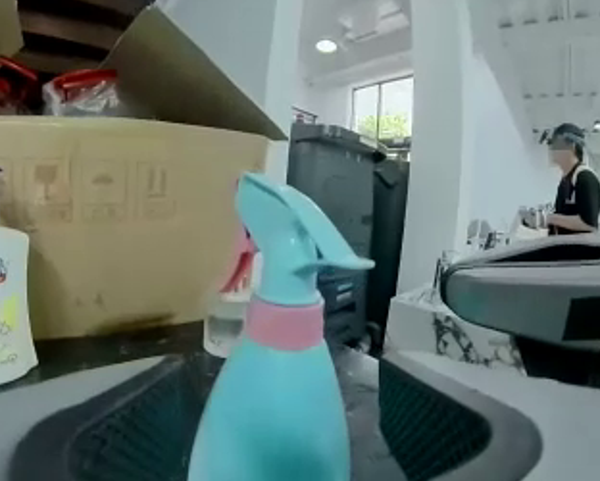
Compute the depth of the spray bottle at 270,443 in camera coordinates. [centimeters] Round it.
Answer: Around 10 centimeters
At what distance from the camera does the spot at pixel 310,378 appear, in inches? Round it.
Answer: Around 4 inches
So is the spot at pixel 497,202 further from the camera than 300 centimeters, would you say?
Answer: Yes
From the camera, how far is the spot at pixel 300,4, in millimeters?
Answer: Around 697 millimeters
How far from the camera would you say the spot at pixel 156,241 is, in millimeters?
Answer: Around 334 millimeters
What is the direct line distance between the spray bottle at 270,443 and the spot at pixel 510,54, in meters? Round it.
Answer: Around 3.87 meters
